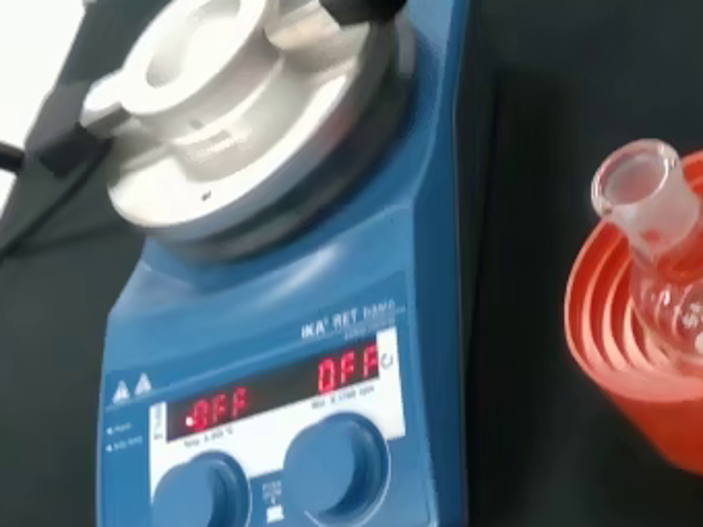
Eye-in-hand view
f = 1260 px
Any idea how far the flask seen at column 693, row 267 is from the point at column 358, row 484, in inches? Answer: 5.4 in
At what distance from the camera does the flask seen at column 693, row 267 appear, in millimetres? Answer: 355 mm
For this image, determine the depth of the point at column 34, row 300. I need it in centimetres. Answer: 72.8 cm
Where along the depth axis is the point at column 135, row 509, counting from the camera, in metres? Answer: 0.491 m
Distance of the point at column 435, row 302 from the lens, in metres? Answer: 0.446 m
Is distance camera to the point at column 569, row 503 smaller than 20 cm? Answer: no
